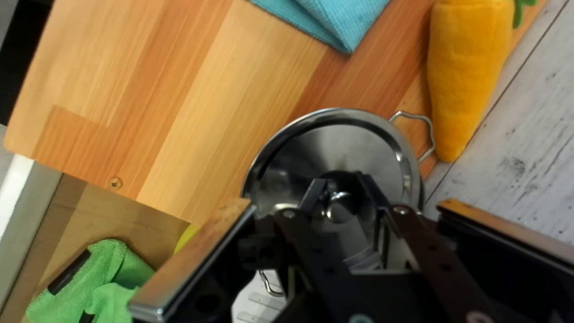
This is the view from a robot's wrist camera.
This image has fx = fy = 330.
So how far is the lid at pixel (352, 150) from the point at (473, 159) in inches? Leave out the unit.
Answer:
3.6
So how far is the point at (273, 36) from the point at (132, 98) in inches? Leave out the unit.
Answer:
3.5
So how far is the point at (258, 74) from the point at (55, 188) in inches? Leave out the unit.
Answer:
8.2
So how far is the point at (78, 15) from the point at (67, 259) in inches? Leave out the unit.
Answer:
8.9
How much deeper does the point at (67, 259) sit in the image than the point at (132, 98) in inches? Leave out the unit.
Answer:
4.3
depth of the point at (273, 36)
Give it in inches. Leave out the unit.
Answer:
7.4
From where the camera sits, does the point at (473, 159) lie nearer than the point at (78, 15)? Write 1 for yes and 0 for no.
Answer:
0
